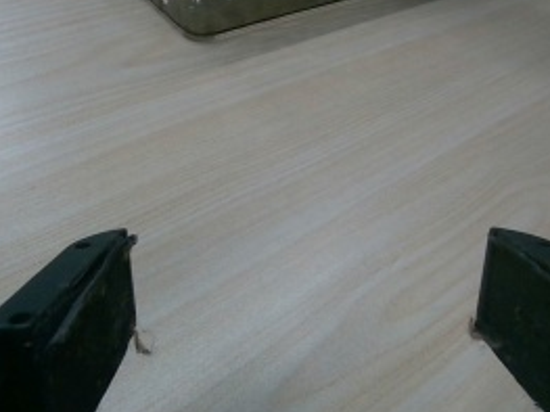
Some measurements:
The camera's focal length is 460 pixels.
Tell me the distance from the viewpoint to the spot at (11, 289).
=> In camera coordinates, the spot at (11, 289) has a depth of 145mm.
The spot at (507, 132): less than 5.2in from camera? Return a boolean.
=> False
